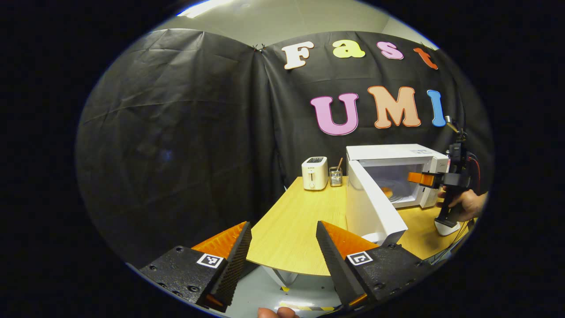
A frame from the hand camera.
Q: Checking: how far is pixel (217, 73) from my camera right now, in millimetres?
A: 602 mm
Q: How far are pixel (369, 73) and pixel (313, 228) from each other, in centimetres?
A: 108.0 cm
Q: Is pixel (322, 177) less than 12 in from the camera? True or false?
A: false
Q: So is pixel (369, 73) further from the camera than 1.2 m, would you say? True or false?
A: false
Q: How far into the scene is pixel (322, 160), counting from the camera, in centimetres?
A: 72.7 cm
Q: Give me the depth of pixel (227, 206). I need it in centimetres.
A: 66.7 cm
